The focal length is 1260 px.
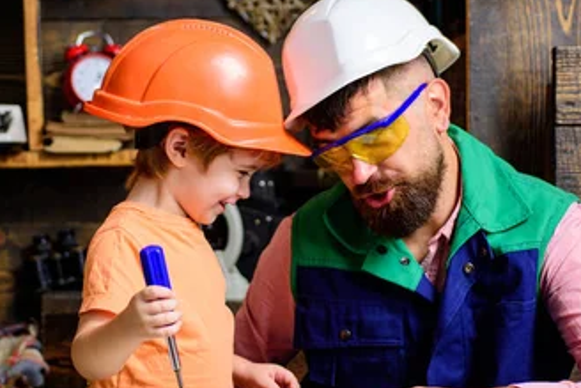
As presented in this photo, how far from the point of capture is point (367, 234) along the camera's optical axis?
96.1 inches

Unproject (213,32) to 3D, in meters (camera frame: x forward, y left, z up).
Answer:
(2.27, 0.14, 0.29)

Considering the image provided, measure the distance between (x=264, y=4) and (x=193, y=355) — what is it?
246 centimetres

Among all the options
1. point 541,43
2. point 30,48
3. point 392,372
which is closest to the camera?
point 392,372

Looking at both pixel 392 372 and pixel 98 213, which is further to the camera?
pixel 98 213

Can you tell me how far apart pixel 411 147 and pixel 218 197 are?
1.24ft

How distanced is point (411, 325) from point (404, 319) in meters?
0.02

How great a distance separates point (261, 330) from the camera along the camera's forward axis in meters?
2.63

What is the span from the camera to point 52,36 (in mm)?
4546

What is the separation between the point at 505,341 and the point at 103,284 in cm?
78

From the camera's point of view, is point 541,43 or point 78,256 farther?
point 78,256

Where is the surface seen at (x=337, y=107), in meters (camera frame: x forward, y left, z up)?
(2.31, -0.09, 0.16)

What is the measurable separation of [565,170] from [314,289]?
75cm

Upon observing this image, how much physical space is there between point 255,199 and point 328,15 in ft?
6.12

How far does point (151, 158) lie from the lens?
230 cm

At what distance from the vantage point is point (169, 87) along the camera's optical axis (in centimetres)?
221

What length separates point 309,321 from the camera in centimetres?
248

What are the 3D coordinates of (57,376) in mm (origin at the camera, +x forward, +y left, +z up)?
(4021, 744, -583)

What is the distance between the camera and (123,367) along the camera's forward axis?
2115 millimetres

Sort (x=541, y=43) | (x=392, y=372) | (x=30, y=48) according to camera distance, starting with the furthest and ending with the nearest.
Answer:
1. (x=30, y=48)
2. (x=541, y=43)
3. (x=392, y=372)

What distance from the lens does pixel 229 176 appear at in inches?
89.1

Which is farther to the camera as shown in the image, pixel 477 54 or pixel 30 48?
pixel 30 48

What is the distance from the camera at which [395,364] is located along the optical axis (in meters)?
2.45
